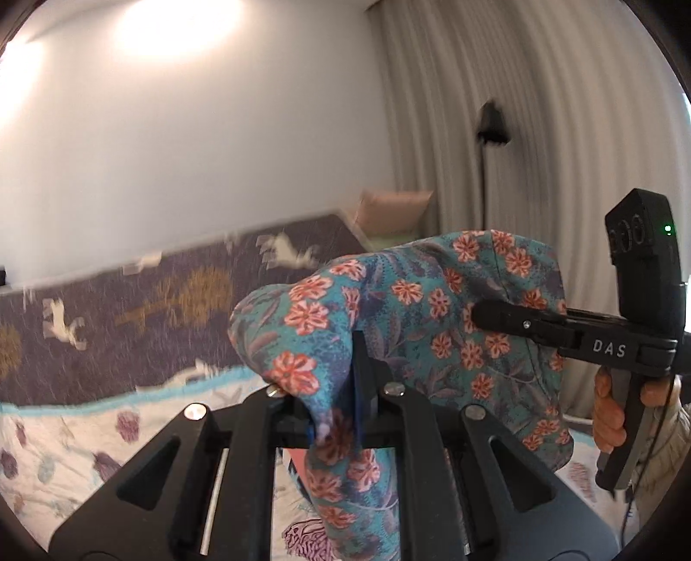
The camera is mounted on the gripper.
the white wall at (194, 150) depth value: 868 millimeters
